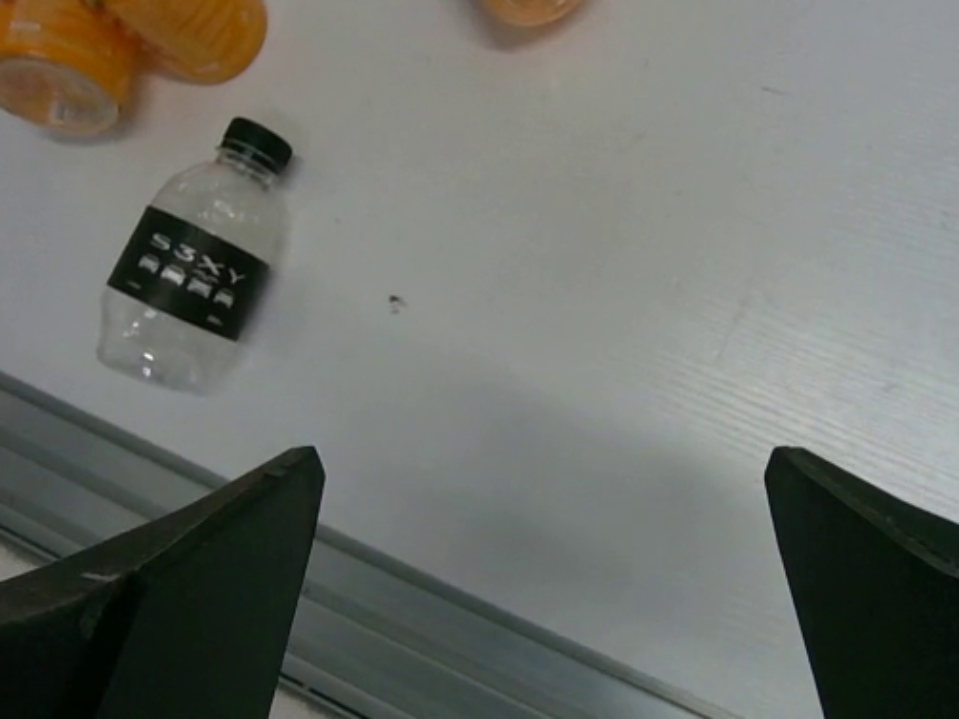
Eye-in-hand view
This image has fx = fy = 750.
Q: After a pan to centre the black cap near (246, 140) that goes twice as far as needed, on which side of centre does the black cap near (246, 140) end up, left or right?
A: right
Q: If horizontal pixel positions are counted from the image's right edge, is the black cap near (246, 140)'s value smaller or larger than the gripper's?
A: larger
